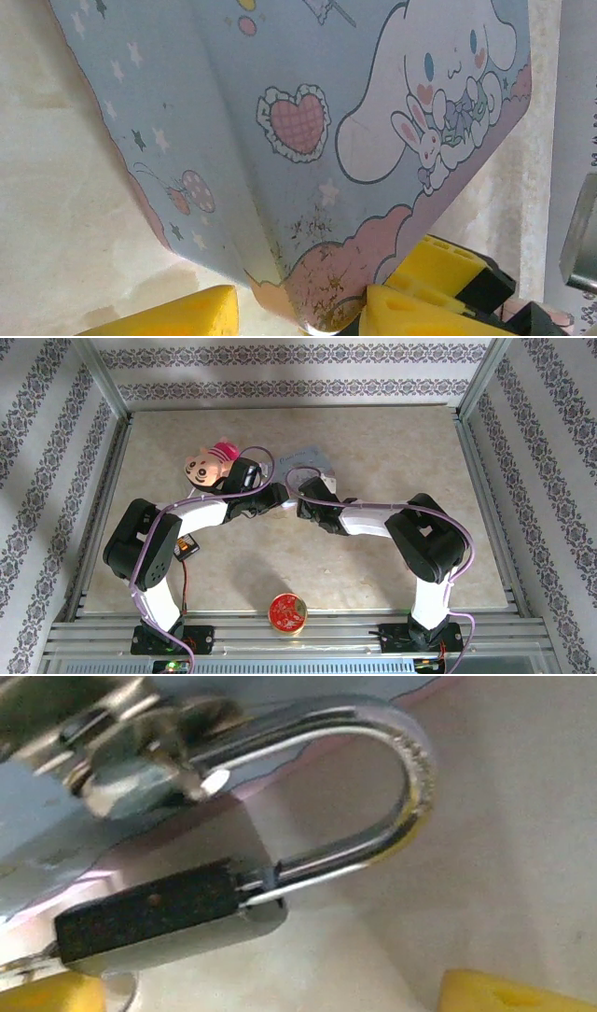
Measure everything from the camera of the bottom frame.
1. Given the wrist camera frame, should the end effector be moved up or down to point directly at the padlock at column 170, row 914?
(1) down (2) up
2
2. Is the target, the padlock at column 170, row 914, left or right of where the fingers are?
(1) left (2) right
1
